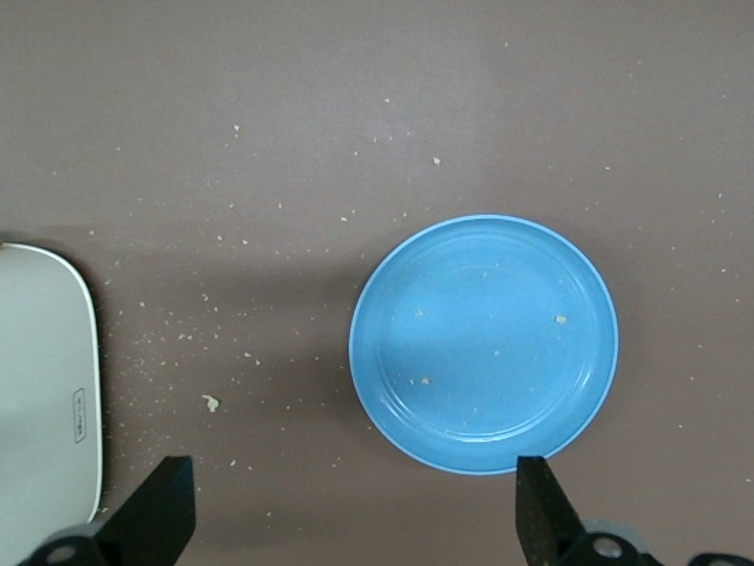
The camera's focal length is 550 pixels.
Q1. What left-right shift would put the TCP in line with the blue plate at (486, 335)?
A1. 83 millimeters right.

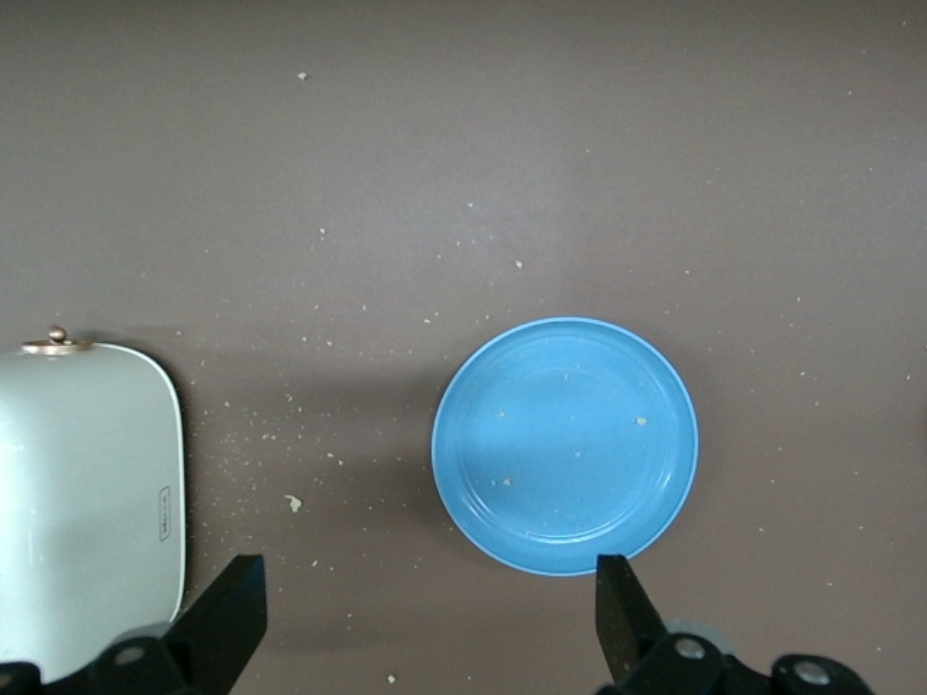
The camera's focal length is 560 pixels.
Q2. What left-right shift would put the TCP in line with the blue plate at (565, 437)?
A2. 85 millimeters right.

